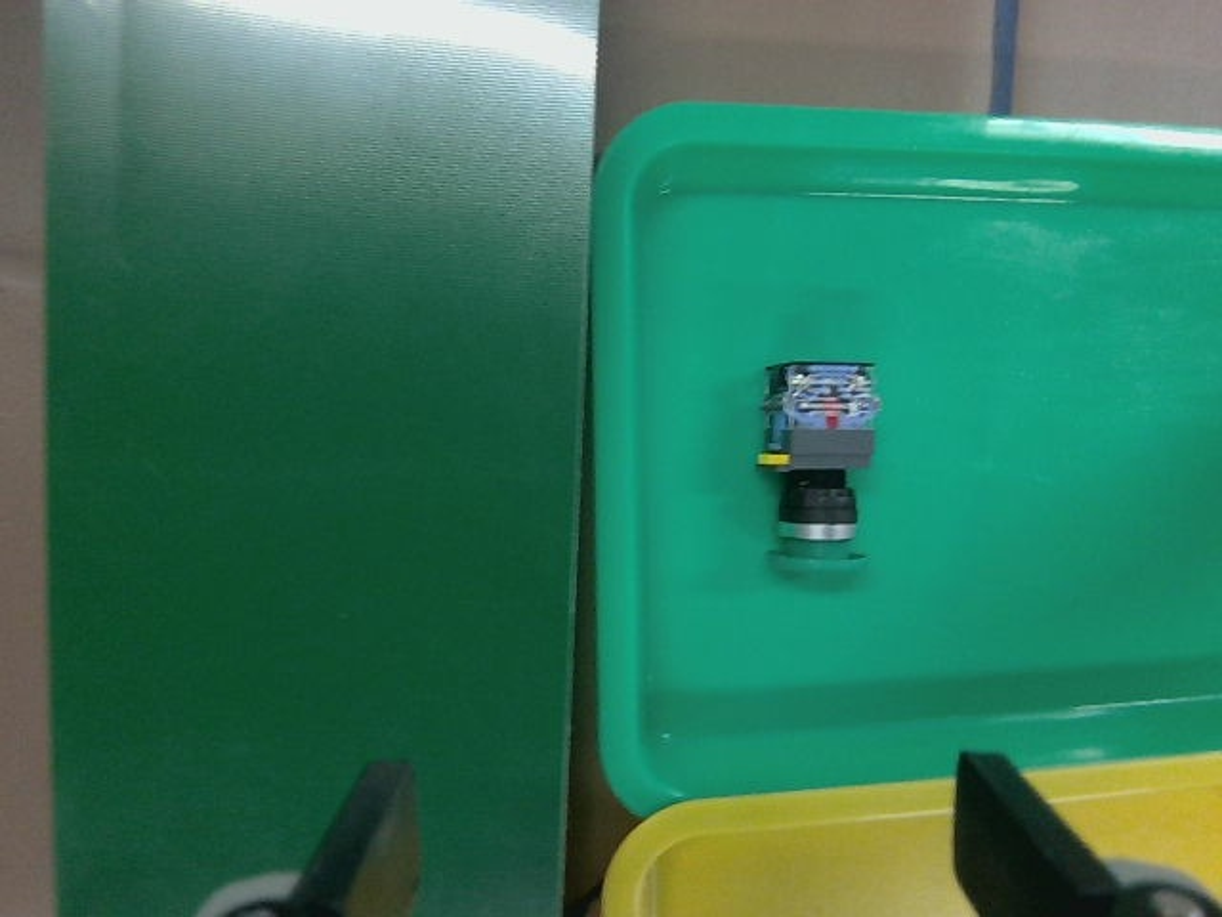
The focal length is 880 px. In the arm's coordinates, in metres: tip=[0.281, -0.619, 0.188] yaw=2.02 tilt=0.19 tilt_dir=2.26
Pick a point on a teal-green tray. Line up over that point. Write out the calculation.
Teal-green tray: pixel (1020, 268)
Where the gripper would land: (588, 629)
Offset right in the picture ≈ 0.188 m
Offset up in the picture ≈ 0.123 m
Picture right, in the arm's axes = (cos(yaw), sin(yaw)) = (cos(2.02), sin(2.02)) = (-0.434, 0.901)
Picture up, in the arm's axes = (-sin(yaw), cos(yaw)) = (-0.901, -0.434)
Move = offset right · picture right + offset up · picture up = 0.188 · (-0.434, 0.901) + 0.123 · (-0.901, -0.434) = (-0.192, 0.116) m
New position = tip + move = (0.281, -0.619) + (-0.192, 0.116) = (0.089, -0.503) m
Distance to move = √((-0.192)² + 0.116²) = 0.224 m
Lined up to begin with (within 0.02 m)? 0.224 ≥ 0.02, so no
